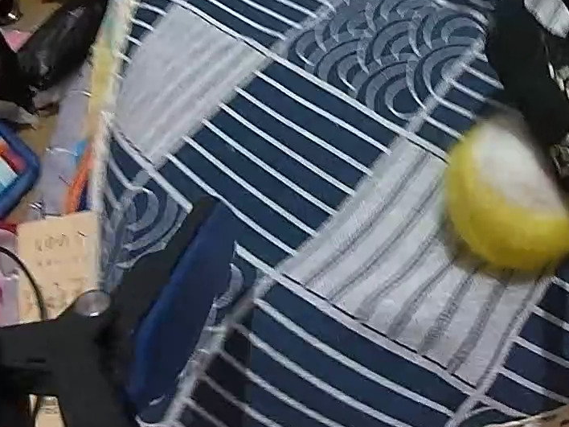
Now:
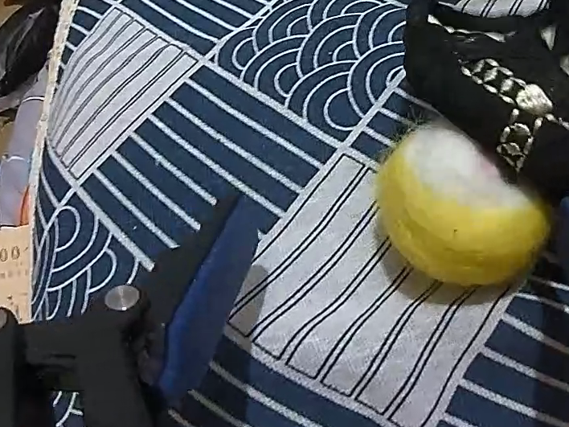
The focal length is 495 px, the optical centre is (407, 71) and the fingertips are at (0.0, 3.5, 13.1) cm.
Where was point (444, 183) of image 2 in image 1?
[496, 168]
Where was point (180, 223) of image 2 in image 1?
[256, 202]
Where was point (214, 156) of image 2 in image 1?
[286, 141]
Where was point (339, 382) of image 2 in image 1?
[409, 339]
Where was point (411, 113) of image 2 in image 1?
[468, 105]
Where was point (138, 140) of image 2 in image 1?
[211, 127]
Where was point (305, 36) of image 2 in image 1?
[365, 33]
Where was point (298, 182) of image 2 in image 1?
[366, 164]
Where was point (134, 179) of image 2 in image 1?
[209, 162]
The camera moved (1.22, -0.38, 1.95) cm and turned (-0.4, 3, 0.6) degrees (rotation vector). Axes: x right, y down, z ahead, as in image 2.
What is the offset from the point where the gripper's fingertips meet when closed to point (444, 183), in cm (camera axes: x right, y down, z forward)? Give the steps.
Match in image 1: (496, 168)
Lens distortion: too large to triangulate
Estimated depth: about 11.8 cm
Right of the camera = (x - centre x) * depth / focal length = (444 - 407) * 11.8 / 495 = 0.9 cm
Down from the camera = (y - centre y) * depth / focal length = (183 - 71) * 11.8 / 495 = 2.7 cm
From the fingertips = (right, down, depth) - fingertips = (0.9, 2.7, 11.8) - (0.0, 3.5, 13.1) = (0.9, -0.8, -1.3) cm
If I closed now, would that point be between the fingertips? maybe
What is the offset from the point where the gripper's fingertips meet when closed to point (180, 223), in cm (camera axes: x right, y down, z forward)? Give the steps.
Match in image 1: (256, 202)
Lens distortion: too large to triangulate
Estimated depth: about 14.6 cm
Right of the camera: about -7.5 cm
Down from the camera: about 5.0 cm
From the fingertips = (right, down, depth) - fingertips = (-7.5, 5.0, 14.6) - (0.0, 3.5, 13.1) = (-7.5, 1.5, 1.5) cm
If I closed now, would that point be between the fingertips? no
